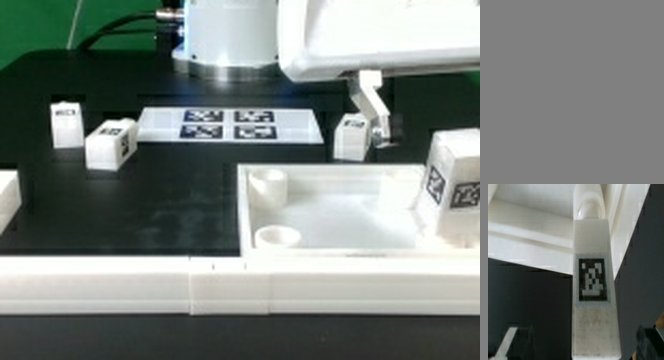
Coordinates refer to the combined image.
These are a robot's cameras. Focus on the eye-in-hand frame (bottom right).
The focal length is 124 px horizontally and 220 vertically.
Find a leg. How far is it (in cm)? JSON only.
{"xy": [592, 278], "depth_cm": 9.4}
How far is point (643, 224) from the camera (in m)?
0.164
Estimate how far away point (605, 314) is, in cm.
8.6
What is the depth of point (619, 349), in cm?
8.1
